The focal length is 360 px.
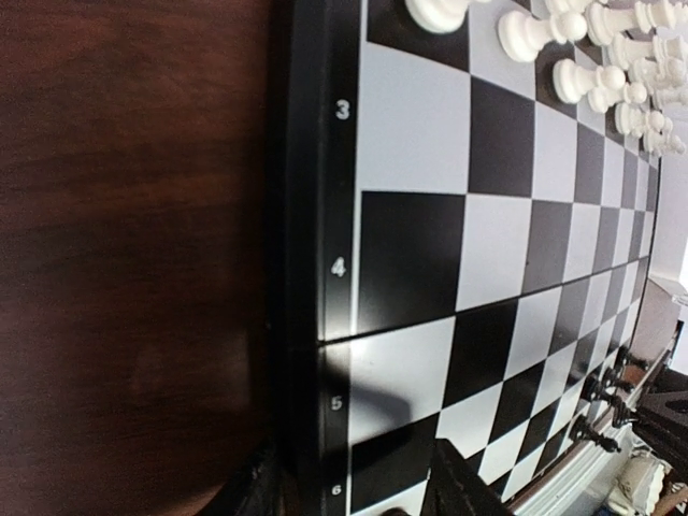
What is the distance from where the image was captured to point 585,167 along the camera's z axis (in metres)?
0.13

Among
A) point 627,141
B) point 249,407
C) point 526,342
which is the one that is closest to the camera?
point 249,407

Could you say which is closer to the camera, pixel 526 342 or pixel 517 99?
pixel 517 99

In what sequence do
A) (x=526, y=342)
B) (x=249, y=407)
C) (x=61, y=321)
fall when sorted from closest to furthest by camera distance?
(x=61, y=321) → (x=249, y=407) → (x=526, y=342)

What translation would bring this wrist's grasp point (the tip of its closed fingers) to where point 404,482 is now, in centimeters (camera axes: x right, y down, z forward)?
(1.6, 1.8, 1.3)

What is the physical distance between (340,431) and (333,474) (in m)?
0.01

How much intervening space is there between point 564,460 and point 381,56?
13.88 inches

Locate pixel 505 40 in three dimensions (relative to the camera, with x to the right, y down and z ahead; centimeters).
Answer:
(4.5, -6.7, 8.5)

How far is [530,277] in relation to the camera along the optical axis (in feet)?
0.38

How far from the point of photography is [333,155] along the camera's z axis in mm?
70

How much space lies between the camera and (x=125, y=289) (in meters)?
0.07

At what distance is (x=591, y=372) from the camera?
0.18 m

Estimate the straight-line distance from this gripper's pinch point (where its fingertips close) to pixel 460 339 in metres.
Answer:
0.04

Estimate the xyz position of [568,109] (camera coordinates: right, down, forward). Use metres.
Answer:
(0.081, -0.060, 0.111)

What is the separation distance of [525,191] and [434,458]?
84 millimetres

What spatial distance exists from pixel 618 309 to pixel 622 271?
0.03m

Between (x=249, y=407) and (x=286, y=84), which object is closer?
(x=286, y=84)

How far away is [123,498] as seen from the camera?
7.3 cm

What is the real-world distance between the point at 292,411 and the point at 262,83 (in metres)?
0.07

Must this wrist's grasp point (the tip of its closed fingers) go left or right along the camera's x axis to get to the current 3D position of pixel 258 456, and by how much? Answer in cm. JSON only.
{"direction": "left", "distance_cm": 2.5}

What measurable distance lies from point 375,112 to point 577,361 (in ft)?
0.55

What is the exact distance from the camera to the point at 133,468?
0.242 feet

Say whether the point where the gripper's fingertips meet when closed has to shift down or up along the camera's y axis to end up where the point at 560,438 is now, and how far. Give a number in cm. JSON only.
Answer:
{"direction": "down", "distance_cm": 5.2}

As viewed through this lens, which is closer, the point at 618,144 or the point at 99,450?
the point at 99,450

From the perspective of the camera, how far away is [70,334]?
0.202ft

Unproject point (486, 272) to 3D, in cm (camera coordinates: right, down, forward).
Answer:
(3.9, 0.1, 10.2)

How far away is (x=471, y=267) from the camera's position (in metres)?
0.10
